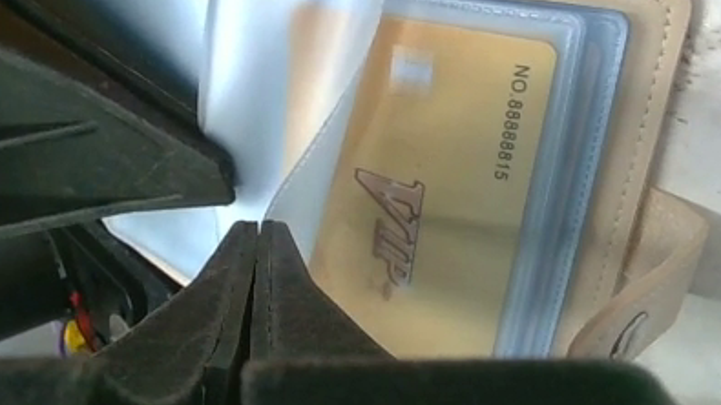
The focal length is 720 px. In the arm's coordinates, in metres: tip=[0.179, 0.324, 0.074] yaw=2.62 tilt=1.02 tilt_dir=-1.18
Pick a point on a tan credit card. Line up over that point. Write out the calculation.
Tan credit card: at (415, 258)
Spot straight below the gripper: (439, 178)
Offset right in the image ≈ -0.008 m
Offset up in the image ≈ -0.025 m
Image right, in the arm's axes = (cos(yaw), sin(yaw)) = (cos(2.62), sin(2.62)) = (-0.867, 0.498)
Image up, in the arm's axes = (-sin(yaw), cos(yaw)) = (-0.498, -0.867)
Move = offset right × image right + offset up × image up = -0.008 × (-0.867, 0.498) + (-0.025) × (-0.498, -0.867) = (0.019, 0.018) m
New position = tip + move = (0.179, 0.324) + (0.019, 0.018) = (0.198, 0.342) m
Length of the move = √(0.019² + 0.018²) = 0.026 m
Lined up before moving (within 0.02 m)? 0.026 ≥ 0.02, so no
